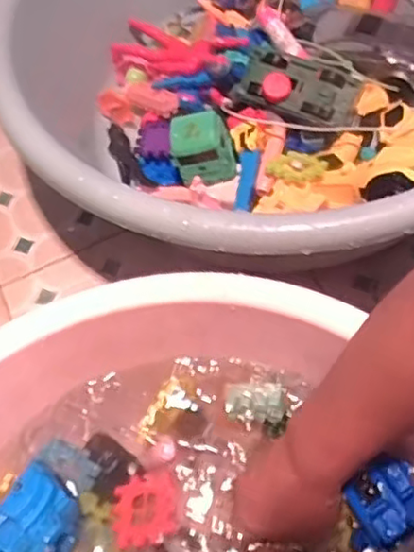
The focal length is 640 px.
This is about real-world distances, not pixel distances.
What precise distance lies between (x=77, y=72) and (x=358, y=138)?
0.457 m

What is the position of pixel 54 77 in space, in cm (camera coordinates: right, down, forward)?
(-22.3, -29.2, 92.4)

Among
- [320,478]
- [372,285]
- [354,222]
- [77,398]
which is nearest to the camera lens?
[320,478]

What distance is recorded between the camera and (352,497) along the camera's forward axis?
1.582 feet

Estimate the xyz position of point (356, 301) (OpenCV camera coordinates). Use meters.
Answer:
(0.157, 0.025, 0.663)

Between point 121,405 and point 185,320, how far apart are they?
0.364ft

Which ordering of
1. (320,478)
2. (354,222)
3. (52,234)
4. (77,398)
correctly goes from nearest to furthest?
1. (320,478)
2. (354,222)
3. (77,398)
4. (52,234)

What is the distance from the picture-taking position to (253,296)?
1.586 ft

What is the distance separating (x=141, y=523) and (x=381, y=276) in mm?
331

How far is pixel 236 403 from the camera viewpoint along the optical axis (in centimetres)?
53.0

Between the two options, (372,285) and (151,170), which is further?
(151,170)

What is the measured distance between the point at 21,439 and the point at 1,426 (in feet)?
0.097

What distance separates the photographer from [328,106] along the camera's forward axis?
2.258ft

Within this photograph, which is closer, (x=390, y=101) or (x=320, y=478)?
(x=320, y=478)

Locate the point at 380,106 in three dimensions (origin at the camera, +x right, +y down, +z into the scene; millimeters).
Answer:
(203, -199, 721)

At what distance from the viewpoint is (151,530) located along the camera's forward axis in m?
0.504

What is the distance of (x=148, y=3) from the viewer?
3.268 ft

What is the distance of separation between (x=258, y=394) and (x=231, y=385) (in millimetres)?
25

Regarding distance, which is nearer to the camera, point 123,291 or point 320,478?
point 320,478

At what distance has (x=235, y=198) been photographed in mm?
687

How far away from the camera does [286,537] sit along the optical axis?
0.468 meters

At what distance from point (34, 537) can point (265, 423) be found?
18.9 cm

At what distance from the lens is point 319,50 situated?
75.4 cm
